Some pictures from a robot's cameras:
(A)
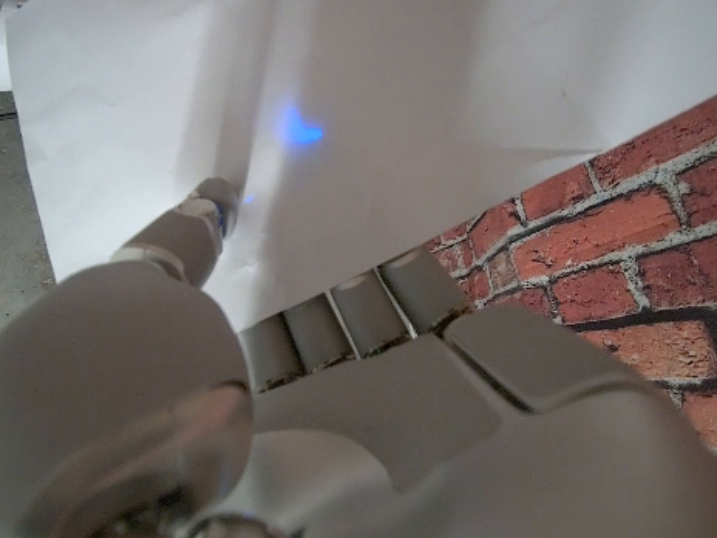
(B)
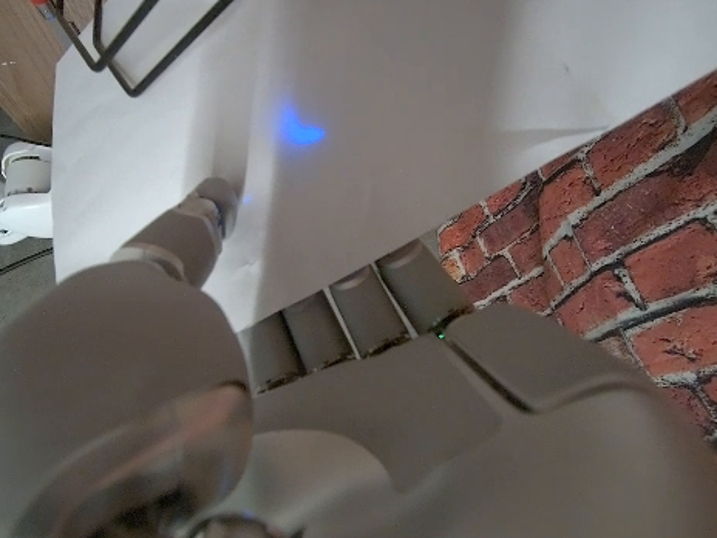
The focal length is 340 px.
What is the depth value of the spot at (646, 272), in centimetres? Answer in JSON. {"answer_cm": 46.2}
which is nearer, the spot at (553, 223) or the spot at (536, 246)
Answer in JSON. {"answer": "spot at (553, 223)"}
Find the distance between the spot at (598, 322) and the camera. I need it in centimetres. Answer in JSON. {"answer_cm": 54.0}
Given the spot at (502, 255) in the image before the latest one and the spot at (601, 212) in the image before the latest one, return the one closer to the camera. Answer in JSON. {"answer": "spot at (601, 212) in the image before the latest one"}
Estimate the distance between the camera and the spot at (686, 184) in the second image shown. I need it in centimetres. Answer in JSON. {"answer_cm": 42.0}
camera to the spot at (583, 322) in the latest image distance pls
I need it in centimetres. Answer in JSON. {"answer_cm": 58.2}
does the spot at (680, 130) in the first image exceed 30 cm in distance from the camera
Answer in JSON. {"answer": true}
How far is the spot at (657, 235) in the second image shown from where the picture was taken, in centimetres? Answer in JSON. {"answer_cm": 44.9}
